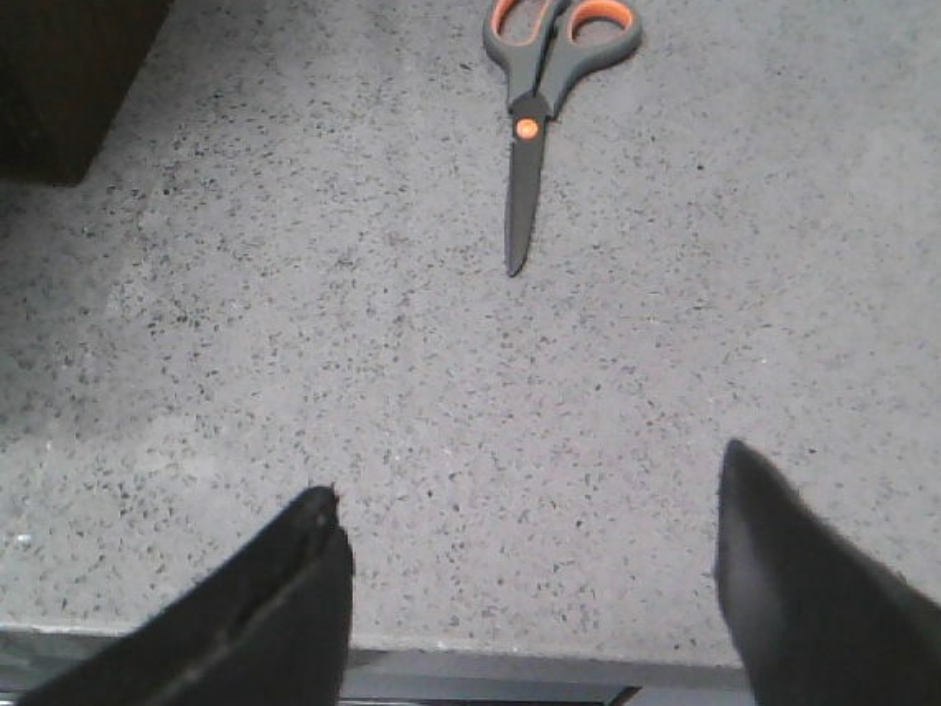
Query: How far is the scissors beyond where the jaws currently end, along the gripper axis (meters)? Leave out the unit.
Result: 0.318
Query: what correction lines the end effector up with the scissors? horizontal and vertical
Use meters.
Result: right 0.006, up 0.047
